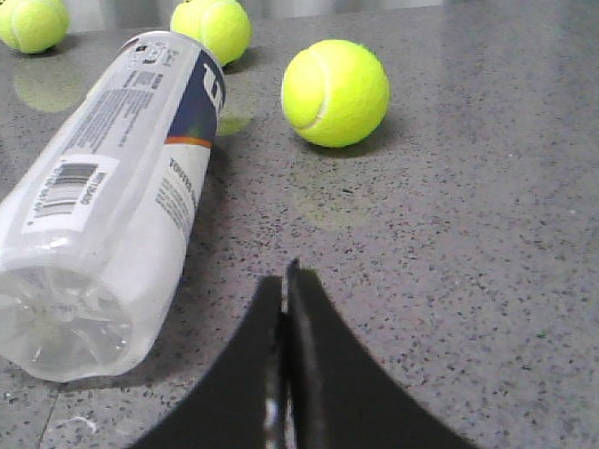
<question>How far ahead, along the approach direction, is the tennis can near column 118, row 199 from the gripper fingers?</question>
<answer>Still 3 inches.</answer>
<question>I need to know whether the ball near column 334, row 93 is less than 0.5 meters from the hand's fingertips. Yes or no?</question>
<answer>Yes.</answer>
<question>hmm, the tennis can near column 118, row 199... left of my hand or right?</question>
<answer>Looks like left.</answer>
